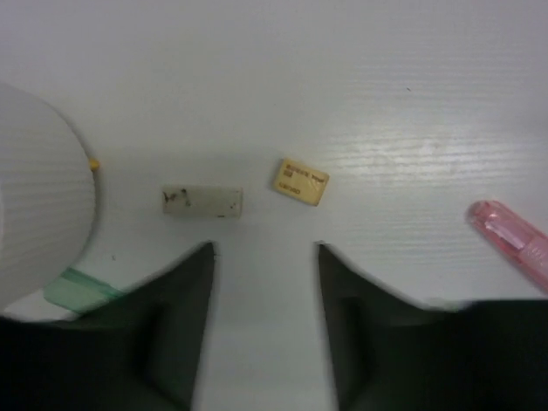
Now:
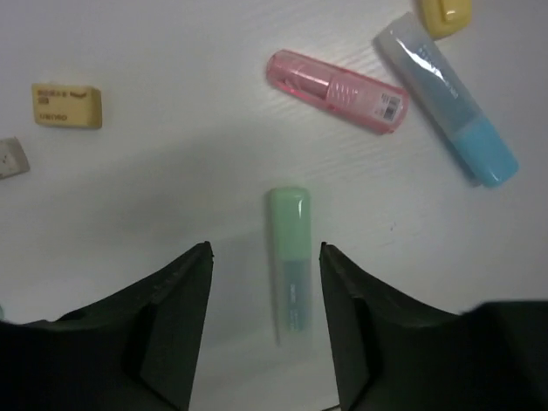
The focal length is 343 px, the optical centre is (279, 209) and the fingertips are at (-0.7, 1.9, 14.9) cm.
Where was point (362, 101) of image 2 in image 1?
out of view
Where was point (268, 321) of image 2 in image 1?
out of view
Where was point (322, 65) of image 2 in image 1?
[523, 223]
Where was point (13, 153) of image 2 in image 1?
[240, 202]
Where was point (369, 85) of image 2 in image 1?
out of view
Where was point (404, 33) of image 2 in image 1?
out of view
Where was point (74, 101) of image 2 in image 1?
[312, 182]
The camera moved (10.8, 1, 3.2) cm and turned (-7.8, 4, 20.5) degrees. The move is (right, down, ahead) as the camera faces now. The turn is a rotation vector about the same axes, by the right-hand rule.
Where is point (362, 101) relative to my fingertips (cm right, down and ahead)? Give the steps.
Same point in image 1: out of view, so can't triangulate
Depth by eye ≈ 19.7 cm
Right of the camera = (x - centre x) × depth / focal length = (362 - 279) × 19.7 / 343 = 4.8 cm
Down from the camera = (y - centre y) × depth / focal length = (101 - 209) × 19.7 / 343 = -6.2 cm
Offset = (right, down, depth) - fingertips = (4.8, -6.2, 19.7) - (-0.7, 1.9, 14.9) = (5.5, -8.1, 4.8) cm
Between the fingers? no
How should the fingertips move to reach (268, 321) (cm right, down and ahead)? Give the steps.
Same point in image 1: out of view, so can't triangulate
Depth by eye ≈ 24.0 cm
Right of the camera = (x - centre x) × depth / focal length = (268 - 279) × 24.0 / 343 = -0.8 cm
Down from the camera = (y - centre y) × depth / focal length = (321 - 209) × 24.0 / 343 = 7.8 cm
Offset = (right, down, depth) - fingertips = (-0.8, 7.8, 24.0) - (-0.7, 1.9, 14.9) = (-0.1, 5.9, 9.1) cm
Between the fingers? no
